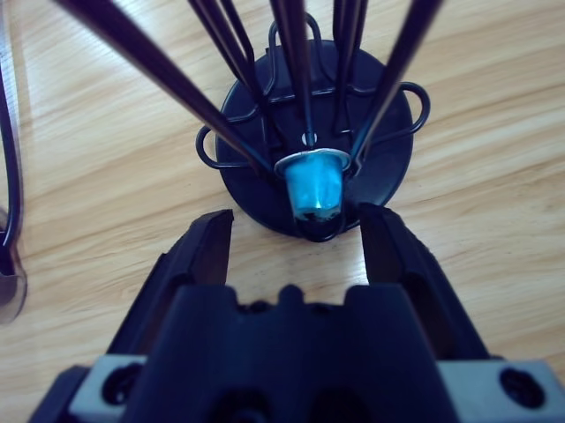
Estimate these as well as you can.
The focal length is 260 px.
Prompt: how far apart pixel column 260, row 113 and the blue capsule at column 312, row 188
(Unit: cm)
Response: About 6.1cm

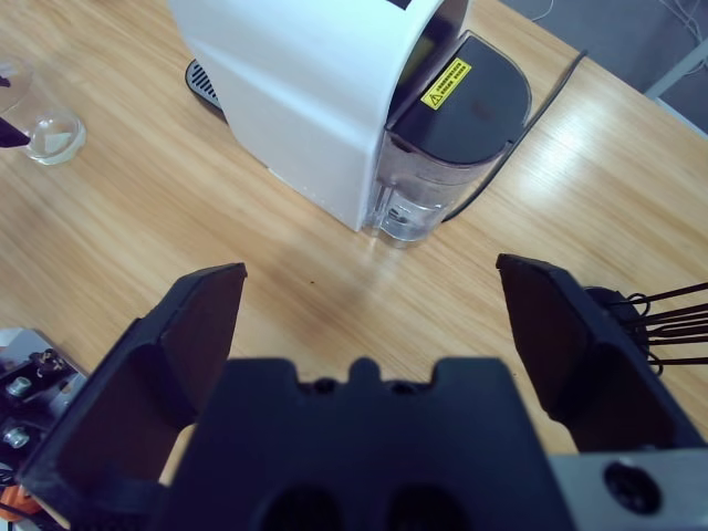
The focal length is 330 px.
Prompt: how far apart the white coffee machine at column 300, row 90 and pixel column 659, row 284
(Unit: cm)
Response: About 44.4cm

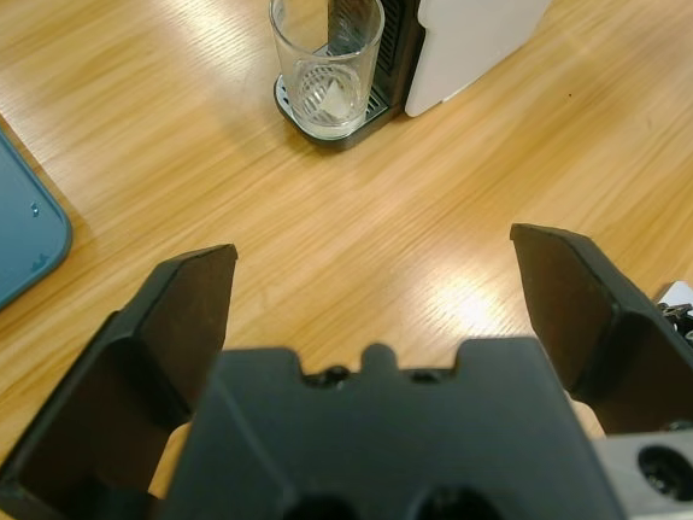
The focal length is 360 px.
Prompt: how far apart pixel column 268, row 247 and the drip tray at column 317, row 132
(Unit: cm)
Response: About 10.3cm

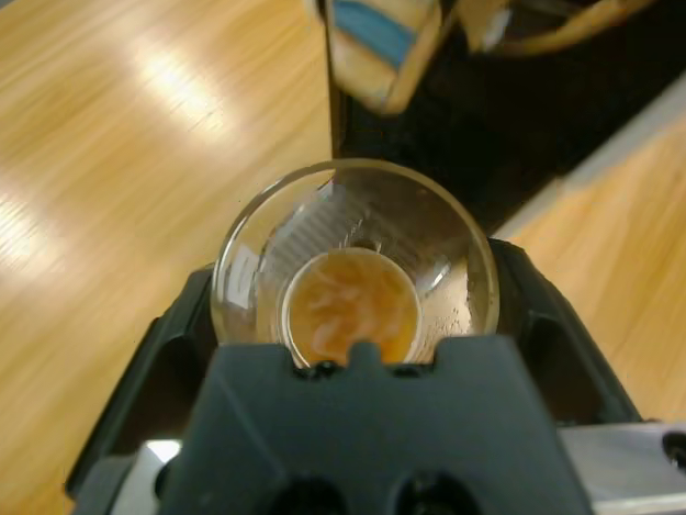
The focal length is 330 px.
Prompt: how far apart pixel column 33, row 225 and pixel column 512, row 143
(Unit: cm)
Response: About 25.8cm

